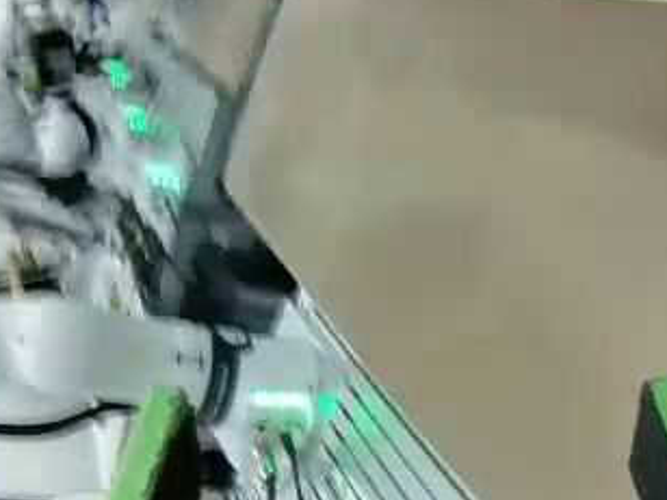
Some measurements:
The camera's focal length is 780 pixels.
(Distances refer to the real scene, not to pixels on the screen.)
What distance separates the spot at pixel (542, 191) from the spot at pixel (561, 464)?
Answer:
~0.170 m
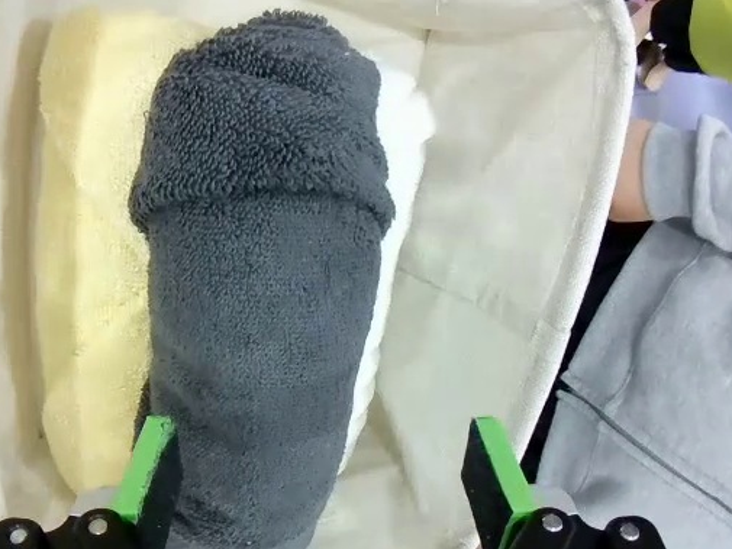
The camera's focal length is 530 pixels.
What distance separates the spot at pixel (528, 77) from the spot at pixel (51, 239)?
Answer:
~0.210 m
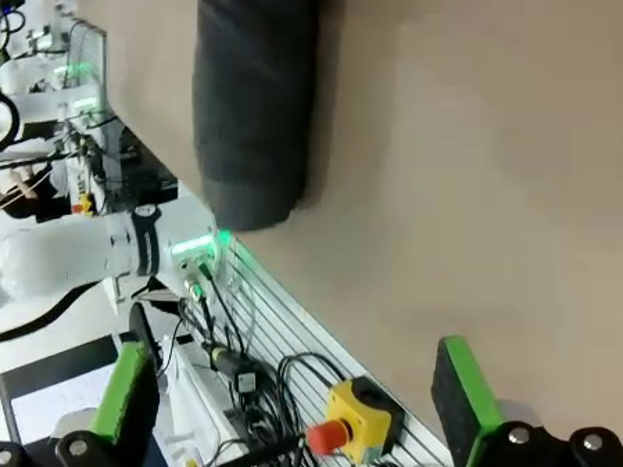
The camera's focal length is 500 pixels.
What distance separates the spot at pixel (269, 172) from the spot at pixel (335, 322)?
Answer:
~0.125 m
